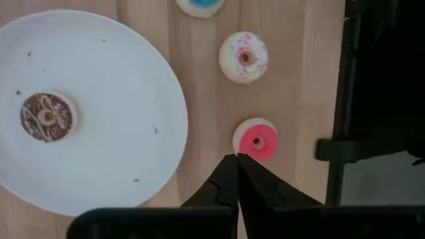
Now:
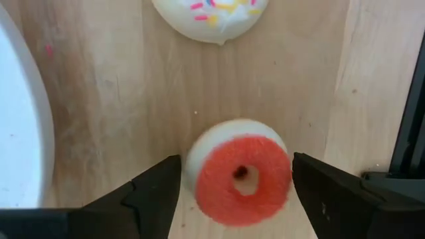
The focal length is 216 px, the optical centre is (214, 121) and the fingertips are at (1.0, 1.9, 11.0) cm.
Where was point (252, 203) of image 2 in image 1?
[261, 153]
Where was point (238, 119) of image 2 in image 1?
[255, 117]
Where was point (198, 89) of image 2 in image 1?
[238, 104]
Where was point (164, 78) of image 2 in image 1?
[224, 100]
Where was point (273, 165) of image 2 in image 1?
[270, 137]
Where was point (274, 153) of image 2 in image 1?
[270, 132]
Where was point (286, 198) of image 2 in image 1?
[276, 151]
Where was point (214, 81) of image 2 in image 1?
[245, 100]
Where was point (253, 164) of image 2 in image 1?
[261, 137]
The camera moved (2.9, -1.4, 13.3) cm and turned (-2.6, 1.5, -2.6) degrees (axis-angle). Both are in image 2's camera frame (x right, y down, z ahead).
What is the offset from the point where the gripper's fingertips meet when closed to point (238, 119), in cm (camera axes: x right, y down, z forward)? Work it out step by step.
In image 1: (255, 117)
Lens distortion: small, but the shift is too small to rely on once the turn is undone
Estimated depth ≈ 10.6 cm
Right of the camera = (x - centre x) · depth / focal length = (238 - 214) · 10.6 / 216 = 1.2 cm
Down from the camera = (y - centre y) · depth / focal length = (119 - 121) · 10.6 / 216 = -0.1 cm
From the fingertips = (right, down, depth) - fingertips = (1.2, -0.1, 10.6) - (1.0, 1.9, 11.0) = (0.2, -2.0, -0.4) cm
Between the fingers? no
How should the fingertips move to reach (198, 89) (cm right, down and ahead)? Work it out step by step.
In image 1: (238, 104)
Lens distortion: small
Without the rotation = (238, 104) rotated by (2.6, -1.5, 2.6) degrees = (233, 95)
Disparity in x = 233 - 198 = 35 px
Pixels from centre = 233 - 214 = 19 px
Depth = (focal length · move right - pixels from centre · move ahead) / disparity = (216 · 2.9 - 19 · 13.3) / 35 = (626.4 - 252.7) / 35 = 373.7 / 35 = 10.7 cm
Right of the camera = (x - centre x) · depth / focal length = (198 - 214) · 10.7 / 216 = -0.8 cm
Down from the camera = (y - centre y) · depth / focal length = (89 - 121) · 10.7 / 216 = -1.6 cm
From the fingertips = (right, down, depth) - fingertips = (-0.8, -1.6, 10.7) - (1.0, 1.9, 11.0) = (-1.8, -3.5, -0.3) cm
Between the fingers? no
